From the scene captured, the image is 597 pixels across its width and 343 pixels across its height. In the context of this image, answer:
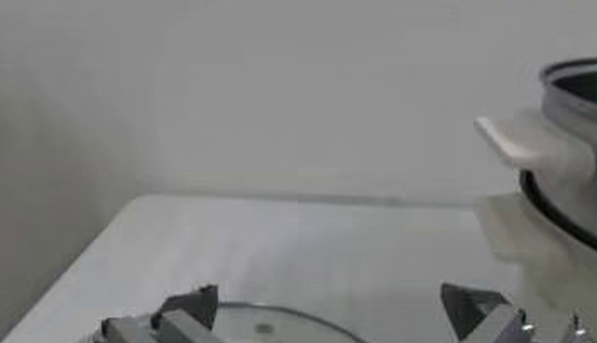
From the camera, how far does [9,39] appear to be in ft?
2.221

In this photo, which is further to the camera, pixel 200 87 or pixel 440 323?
pixel 200 87

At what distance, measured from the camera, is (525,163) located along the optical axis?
29.1cm

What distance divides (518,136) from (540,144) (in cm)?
1.8

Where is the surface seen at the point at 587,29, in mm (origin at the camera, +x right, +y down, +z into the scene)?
(323, -159, 612)

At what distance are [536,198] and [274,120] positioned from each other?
1.287 ft

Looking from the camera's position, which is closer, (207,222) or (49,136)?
(207,222)

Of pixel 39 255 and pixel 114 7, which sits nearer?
pixel 114 7

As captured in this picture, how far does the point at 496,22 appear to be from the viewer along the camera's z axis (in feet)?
2.026

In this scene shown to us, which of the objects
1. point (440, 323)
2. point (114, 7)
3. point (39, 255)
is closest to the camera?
point (440, 323)

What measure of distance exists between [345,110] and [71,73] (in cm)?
34.0

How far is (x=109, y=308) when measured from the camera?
1.581 feet

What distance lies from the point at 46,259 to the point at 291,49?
45.4 centimetres

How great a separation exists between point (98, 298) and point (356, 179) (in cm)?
33.7

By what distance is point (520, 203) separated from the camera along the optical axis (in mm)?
357

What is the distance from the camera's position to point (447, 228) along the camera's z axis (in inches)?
25.10

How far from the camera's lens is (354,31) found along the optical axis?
2.085 ft

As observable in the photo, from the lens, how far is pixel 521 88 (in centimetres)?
64.1

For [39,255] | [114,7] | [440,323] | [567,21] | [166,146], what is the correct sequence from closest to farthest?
[440,323] < [567,21] < [114,7] < [166,146] < [39,255]

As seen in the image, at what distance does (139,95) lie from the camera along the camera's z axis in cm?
68.6

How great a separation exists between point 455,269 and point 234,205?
0.277 meters

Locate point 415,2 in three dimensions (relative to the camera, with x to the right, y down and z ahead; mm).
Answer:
(131, -189, 618)

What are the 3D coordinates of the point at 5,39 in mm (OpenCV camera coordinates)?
(-359, -161, 677)
